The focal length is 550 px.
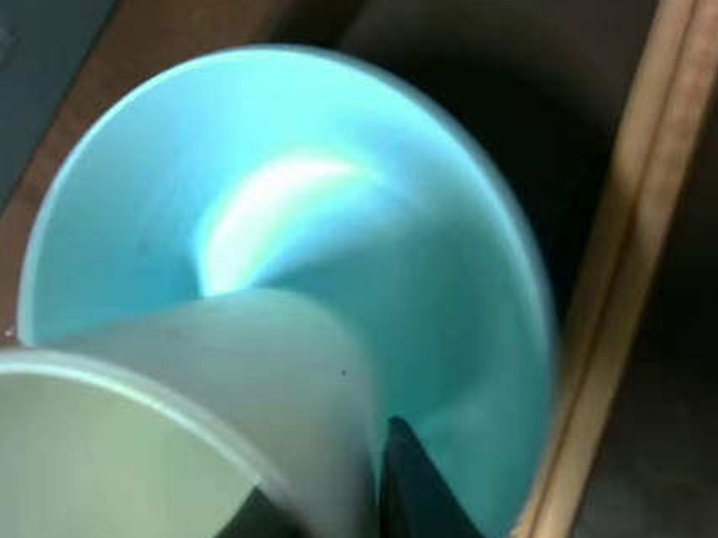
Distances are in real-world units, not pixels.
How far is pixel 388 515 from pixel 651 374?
0.269 feet

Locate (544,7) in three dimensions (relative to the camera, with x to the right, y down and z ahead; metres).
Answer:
(0.044, -0.061, 0.129)

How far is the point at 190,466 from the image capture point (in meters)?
0.115

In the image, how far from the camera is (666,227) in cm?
12.2

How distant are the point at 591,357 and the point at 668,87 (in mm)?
62

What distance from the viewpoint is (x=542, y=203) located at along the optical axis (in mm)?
131

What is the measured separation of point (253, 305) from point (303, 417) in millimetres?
52

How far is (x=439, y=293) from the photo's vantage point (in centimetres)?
13.4

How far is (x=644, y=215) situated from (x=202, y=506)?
115mm

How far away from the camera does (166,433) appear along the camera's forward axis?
11.4cm

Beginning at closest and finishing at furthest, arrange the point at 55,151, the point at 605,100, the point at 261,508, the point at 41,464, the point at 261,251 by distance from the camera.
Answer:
the point at 261,508 → the point at 41,464 → the point at 605,100 → the point at 261,251 → the point at 55,151

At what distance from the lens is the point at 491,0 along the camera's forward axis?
0.133 m

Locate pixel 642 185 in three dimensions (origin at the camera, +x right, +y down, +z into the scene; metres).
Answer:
(0.063, -0.018, 0.122)

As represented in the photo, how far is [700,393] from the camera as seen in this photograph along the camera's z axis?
122mm

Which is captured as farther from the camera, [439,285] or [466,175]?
[439,285]

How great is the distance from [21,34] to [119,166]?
0.074 m

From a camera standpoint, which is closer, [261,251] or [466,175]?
[466,175]

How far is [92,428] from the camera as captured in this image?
10.4 cm

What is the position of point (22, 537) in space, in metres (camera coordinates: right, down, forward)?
(-0.060, 0.048, 0.096)

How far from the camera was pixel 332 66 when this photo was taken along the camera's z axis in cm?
10.2

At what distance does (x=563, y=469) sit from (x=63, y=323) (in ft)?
0.411

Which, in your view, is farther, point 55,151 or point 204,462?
point 55,151

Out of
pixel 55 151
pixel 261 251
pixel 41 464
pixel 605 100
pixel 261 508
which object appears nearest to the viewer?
pixel 261 508
